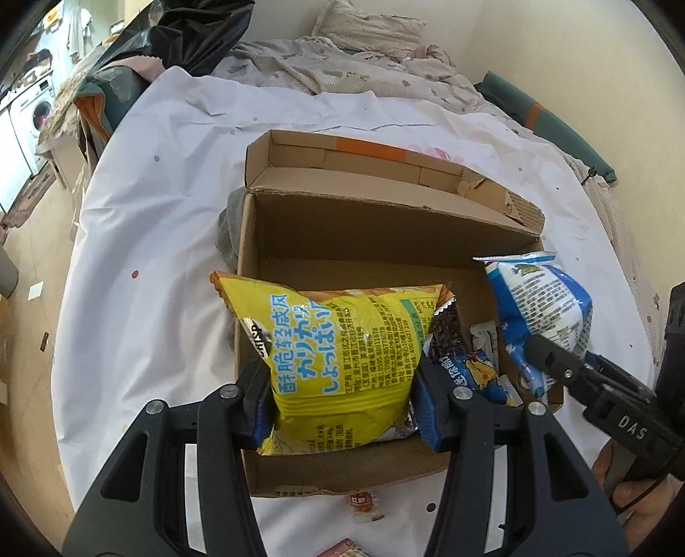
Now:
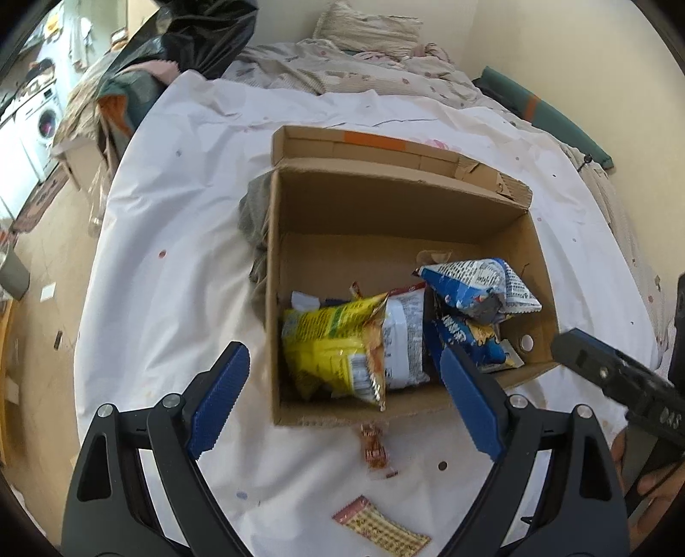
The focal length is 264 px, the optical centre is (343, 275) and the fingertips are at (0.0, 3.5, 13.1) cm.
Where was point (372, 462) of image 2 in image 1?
[357, 507]
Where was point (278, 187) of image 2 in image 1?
[251, 212]
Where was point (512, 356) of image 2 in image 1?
[511, 395]
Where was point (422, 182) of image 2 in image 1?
[427, 208]
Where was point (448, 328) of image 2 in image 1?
[447, 372]
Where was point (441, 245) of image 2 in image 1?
[443, 272]
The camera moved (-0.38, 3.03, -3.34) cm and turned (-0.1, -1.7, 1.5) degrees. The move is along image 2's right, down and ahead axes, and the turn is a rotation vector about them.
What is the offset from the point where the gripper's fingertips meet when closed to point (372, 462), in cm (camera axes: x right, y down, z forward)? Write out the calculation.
Same point in image 1: (357, 507)
Lens distortion: too large to triangulate
Depth by eye ≈ 19.7 cm
Right of the camera ≈ 2.6 cm
Down from the camera ≈ 17.3 cm
Offset = (right, down, depth) - fingertips = (2.6, 17.3, 19.7) - (0.0, 3.5, 13.1) = (2.6, 13.8, 6.6) cm
Is that point where the fingertips would close? no
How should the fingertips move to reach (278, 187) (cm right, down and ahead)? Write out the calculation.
Same point in image 1: (251, 212)
Lens distortion: too large to triangulate
Depth by eye ≈ 18.9 cm
Right of the camera ≈ -5.0 cm
Down from the camera ≈ -6.7 cm
Offset = (right, down, depth) - fingertips = (-5.0, -6.7, 18.9) - (0.0, 3.5, 13.1) = (-5.0, -10.2, 5.8) cm
Is that point where the fingertips would close? no
